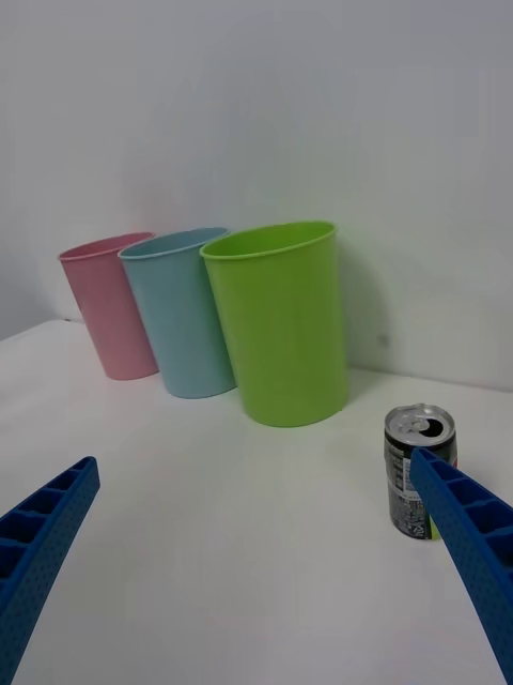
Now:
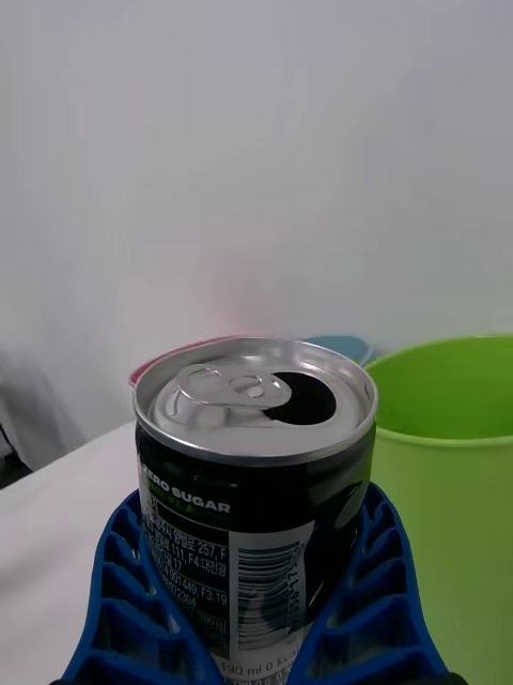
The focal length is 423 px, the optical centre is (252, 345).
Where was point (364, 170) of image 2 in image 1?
[226, 106]
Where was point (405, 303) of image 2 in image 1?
[251, 201]
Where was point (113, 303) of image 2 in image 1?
[31, 204]
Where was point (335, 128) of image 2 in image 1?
[208, 73]
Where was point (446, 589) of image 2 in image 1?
[247, 347]
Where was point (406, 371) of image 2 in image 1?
[244, 242]
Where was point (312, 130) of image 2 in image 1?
[193, 71]
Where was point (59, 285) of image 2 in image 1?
out of view
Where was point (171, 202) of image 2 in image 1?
[86, 115]
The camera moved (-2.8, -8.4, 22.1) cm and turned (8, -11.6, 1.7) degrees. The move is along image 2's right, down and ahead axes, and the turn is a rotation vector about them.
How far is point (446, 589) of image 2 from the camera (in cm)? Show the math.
Same point in image 1: (247, 347)
Lens distortion: small
With the camera's turn undone = (247, 347) rotated by (-8, 11.6, -1.7) degrees = (335, 406)
Parallax in y = 406 - 589 = -183 px
Pixels from centre = 406 - 345 = 61 px
Depth = (focal length * move down - pixels from centre * move ahead) / parallax = (423 * (-8.4) - 61 * 22.1) / (-183) = (-3553.2 - 1348.1) / (-183) = -4901.3 / (-183) = 26.8 cm
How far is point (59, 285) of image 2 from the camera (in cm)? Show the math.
Same point in image 1: out of view, so can't triangulate
Depth by eye: about 98.2 cm
